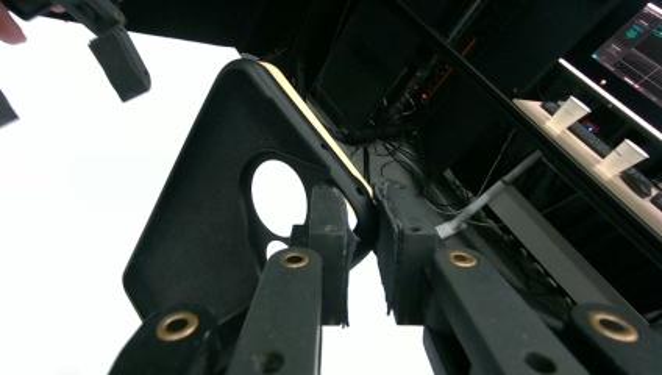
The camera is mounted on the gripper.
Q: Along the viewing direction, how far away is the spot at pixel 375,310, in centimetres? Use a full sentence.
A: The distance from the camera to the spot at pixel 375,310 is 37.3 cm.
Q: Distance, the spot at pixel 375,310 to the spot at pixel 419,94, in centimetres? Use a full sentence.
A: The estimated distance from the spot at pixel 419,94 to the spot at pixel 375,310 is 184.1 cm.
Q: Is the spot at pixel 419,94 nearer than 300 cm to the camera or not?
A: yes
